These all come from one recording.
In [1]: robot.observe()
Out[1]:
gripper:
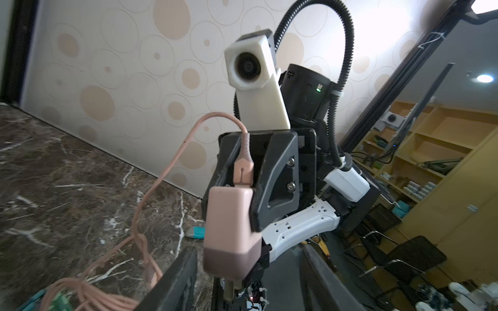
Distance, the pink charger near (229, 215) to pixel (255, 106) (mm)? 96 mm
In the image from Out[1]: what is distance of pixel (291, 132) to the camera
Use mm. 150 mm
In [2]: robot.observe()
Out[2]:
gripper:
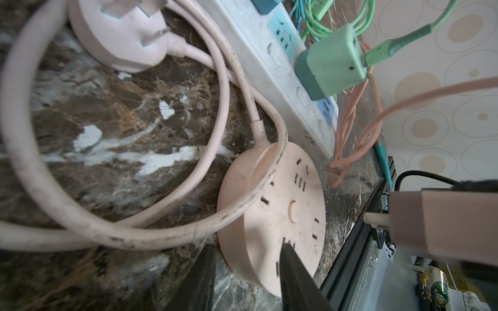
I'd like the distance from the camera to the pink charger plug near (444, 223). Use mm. 75 mm
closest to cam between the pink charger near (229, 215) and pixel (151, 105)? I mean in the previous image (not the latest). The pink charger near (229, 215)
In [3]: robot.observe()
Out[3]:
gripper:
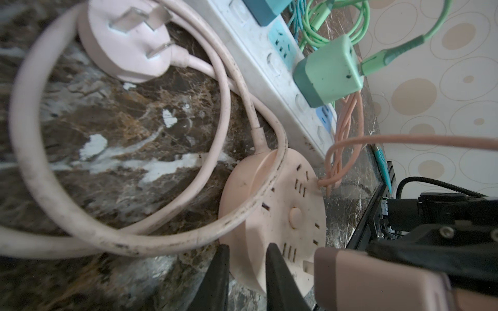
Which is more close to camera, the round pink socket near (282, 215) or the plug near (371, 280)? The plug
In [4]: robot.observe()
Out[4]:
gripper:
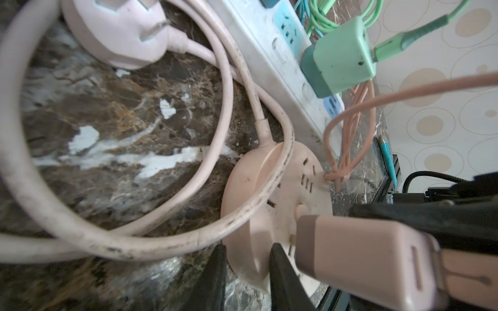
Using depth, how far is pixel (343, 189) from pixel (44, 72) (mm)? 295 mm
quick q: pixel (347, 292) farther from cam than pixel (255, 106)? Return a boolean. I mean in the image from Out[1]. False
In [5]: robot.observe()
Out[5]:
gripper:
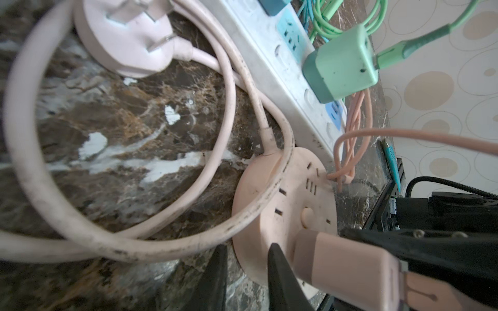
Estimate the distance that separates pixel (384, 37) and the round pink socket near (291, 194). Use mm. 728 mm
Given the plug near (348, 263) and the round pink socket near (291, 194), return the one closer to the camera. The plug
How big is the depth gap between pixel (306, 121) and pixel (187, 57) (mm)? 44 mm
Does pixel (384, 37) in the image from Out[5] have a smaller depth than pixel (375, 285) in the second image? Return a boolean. False
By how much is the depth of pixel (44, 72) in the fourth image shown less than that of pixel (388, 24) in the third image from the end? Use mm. 490 mm
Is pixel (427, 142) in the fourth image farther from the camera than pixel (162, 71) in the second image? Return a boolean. True
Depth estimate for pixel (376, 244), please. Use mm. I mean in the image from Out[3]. 80 mm
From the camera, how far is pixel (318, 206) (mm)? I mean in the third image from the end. 155 mm
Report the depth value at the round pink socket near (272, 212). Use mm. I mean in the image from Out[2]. 111 mm
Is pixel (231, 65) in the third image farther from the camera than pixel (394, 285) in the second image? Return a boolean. False
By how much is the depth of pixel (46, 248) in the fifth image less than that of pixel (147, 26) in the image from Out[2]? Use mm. 24 mm
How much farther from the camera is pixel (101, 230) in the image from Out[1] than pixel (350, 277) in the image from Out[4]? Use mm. 296 mm
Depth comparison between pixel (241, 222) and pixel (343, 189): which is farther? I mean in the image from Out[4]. Pixel (343, 189)
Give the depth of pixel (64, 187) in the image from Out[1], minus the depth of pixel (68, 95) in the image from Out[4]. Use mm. 319 mm
